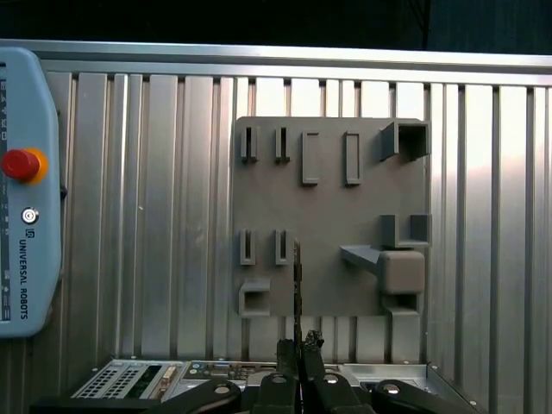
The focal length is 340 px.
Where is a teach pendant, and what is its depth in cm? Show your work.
Location: (26, 198)
Edges: (31, 52), (31, 335)
Apparent size = 335 − 52 = 283 px
True size ≈ 28.3 cm
Distance from the camera = focal length × true size ÷ apparent size = 340 × 28.3 ÷ 283 = 34.0 cm
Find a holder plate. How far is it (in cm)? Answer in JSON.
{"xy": [328, 216], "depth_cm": 36.9}
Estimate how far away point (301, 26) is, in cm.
119.2
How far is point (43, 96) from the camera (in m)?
0.34
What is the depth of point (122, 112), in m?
0.37
